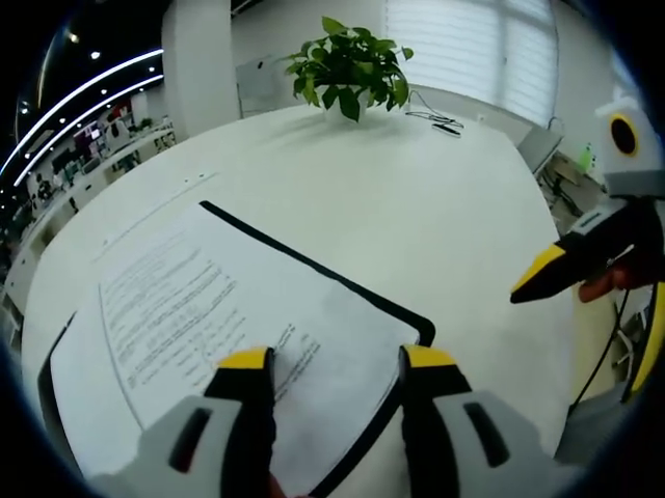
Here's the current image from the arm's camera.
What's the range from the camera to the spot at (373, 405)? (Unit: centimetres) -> approximately 9.4 cm
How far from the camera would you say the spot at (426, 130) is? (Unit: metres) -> approximately 0.596 m
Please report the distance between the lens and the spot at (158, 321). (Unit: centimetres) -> approximately 12.6 cm
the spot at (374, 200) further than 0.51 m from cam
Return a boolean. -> false
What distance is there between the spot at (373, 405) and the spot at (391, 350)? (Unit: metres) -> approximately 0.036 m
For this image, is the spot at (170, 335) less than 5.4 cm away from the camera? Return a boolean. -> false
